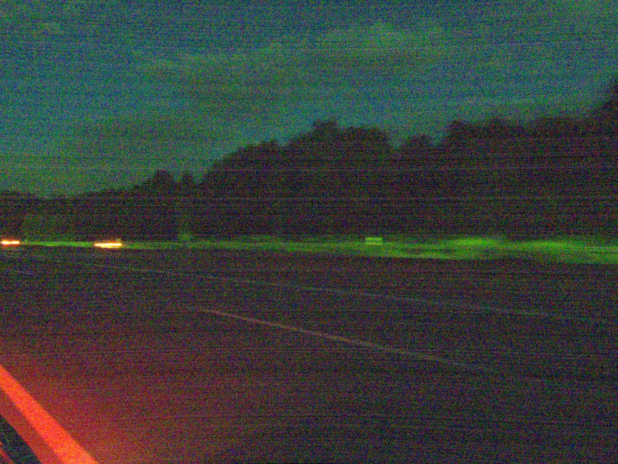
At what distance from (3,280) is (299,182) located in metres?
62.4

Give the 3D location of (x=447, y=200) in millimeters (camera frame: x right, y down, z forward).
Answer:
(19877, -4411, 55552)

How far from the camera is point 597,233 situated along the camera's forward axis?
27.5 metres

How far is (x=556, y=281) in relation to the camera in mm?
8026

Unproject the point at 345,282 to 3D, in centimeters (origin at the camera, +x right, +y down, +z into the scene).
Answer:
(107, 142, 1131)

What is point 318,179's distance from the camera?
61767 millimetres

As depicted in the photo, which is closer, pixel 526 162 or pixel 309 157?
pixel 526 162

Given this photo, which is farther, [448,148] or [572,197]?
[448,148]

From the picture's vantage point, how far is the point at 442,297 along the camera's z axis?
29.3 feet

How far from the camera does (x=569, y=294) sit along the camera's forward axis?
7.77 meters

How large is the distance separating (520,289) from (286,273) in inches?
277

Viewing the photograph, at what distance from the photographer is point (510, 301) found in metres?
8.19

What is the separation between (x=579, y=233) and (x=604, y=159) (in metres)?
16.2

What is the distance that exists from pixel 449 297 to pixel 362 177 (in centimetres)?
5127

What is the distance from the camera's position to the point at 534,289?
8.26 metres

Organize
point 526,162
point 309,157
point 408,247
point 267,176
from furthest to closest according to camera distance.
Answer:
point 267,176, point 309,157, point 526,162, point 408,247

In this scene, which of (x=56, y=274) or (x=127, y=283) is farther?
(x=56, y=274)

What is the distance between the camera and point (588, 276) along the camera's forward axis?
771 cm

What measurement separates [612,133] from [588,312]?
42639mm

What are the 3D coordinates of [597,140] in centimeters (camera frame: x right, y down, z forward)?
(3015, -933, 4078)

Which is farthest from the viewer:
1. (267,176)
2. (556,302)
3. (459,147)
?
(267,176)

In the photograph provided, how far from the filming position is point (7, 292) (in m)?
10.6

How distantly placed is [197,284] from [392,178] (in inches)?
2077
